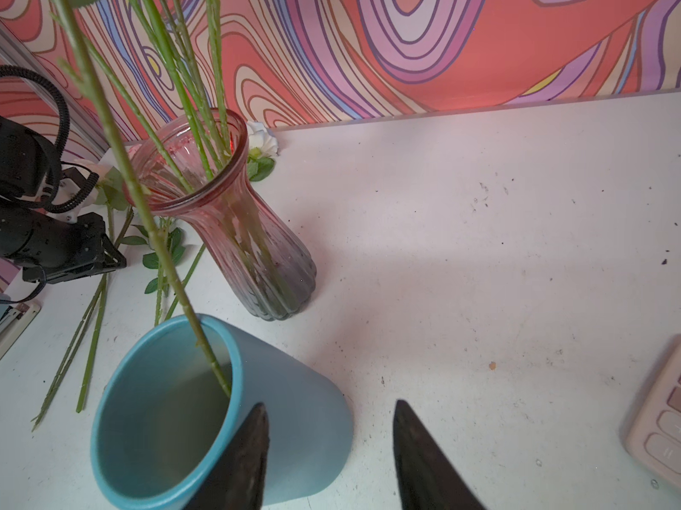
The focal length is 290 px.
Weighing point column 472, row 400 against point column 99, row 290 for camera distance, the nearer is point column 472, row 400.
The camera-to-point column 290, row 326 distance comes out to 14.1 inches.
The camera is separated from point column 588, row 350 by 11.4 inches.
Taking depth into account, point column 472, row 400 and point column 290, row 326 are 8.3 inches apart.
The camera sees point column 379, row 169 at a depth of 18.4 inches.
